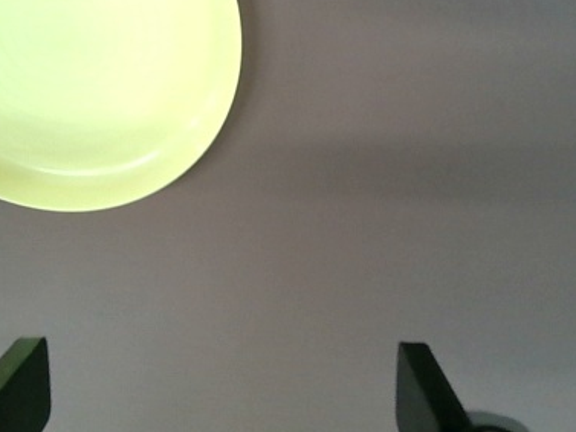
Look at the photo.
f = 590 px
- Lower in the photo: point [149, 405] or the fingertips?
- point [149, 405]
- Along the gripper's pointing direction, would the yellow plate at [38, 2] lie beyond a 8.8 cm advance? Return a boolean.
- true
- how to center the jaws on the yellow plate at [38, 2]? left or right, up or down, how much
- left 9.7 cm and up 11.2 cm
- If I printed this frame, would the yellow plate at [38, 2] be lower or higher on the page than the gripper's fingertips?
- higher
